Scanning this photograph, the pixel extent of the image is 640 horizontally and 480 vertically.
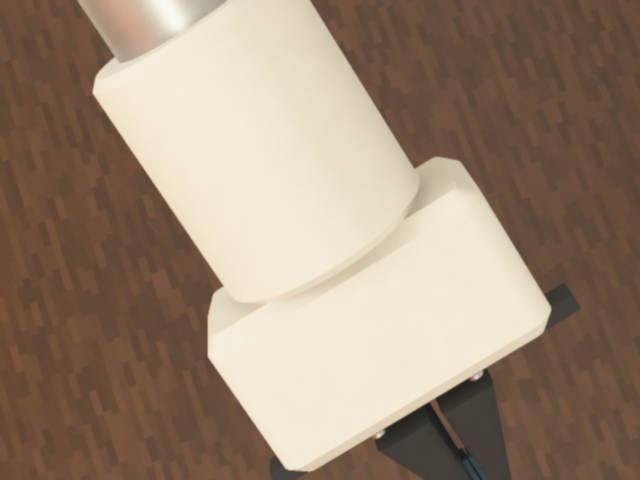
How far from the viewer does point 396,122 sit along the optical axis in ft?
5.276

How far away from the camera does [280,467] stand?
460mm

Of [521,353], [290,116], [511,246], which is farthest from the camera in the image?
[521,353]

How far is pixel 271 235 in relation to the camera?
411 mm

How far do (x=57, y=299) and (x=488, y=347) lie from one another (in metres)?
1.179

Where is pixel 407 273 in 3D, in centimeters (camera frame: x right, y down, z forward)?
(2.5, 1.0, 42.4)

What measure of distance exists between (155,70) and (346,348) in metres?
0.098

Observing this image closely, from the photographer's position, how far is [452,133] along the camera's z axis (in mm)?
1605

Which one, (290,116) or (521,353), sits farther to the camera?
(521,353)

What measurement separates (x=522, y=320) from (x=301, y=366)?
2.58 inches

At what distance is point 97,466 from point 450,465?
1116 mm

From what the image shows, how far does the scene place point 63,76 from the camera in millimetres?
1622

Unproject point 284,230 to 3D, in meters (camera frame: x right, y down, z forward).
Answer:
(-0.010, -0.003, 0.410)

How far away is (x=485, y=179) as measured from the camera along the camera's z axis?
5.227 feet

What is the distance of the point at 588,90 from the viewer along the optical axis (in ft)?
5.301

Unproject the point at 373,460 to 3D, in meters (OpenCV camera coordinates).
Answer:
(0.055, 0.227, 1.526)

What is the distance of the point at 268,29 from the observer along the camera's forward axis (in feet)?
1.312

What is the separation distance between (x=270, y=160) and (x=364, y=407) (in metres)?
0.082

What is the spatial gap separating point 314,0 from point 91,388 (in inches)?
19.23

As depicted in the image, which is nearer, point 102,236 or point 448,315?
point 448,315

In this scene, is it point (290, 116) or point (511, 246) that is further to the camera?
point (511, 246)

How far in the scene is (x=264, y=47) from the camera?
39.9 centimetres

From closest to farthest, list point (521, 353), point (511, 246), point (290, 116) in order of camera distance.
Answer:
point (290, 116)
point (511, 246)
point (521, 353)
